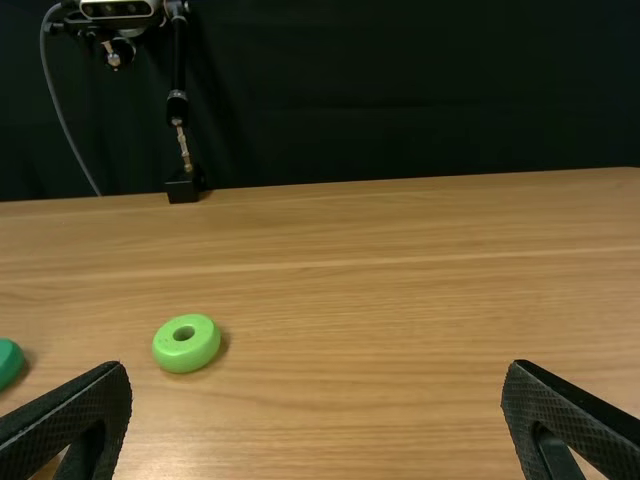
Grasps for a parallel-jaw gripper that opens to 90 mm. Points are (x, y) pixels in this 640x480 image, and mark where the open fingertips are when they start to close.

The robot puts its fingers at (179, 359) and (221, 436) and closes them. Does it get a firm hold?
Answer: No

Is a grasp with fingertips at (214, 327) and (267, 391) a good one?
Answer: No

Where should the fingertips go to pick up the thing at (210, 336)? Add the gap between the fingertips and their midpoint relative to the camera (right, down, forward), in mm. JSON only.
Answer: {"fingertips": [[142, 366], [232, 332]], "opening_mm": 74, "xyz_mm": [-102, 88, 319]}

